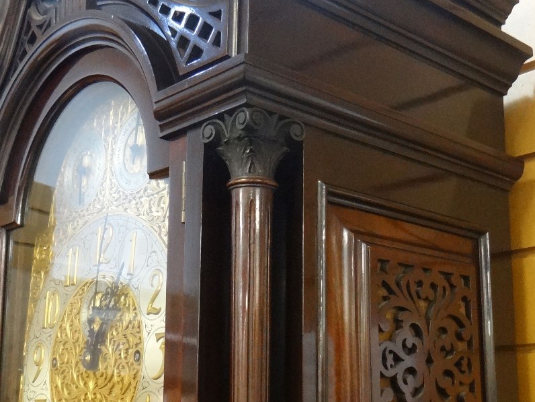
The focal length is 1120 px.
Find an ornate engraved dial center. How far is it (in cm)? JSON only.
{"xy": [110, 355], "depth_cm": 118.2}
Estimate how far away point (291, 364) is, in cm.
101.7
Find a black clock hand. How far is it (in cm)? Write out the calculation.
Position in the image: (101, 321)
Edge pixels: (87, 370), (122, 263)
Apparent size = √((122 - 87)² + (370 - 263)²) = 113 px
Physical size ≈ 12.1 cm
Distance = focal length × physical size / apparent size = 1120 × 12.1 / 113 = 119.9 cm
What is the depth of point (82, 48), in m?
1.227
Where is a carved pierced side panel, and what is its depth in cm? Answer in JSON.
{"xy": [403, 368], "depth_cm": 109.9}
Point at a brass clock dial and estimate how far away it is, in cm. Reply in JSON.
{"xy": [95, 337], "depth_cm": 121.1}
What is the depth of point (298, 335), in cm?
101.4
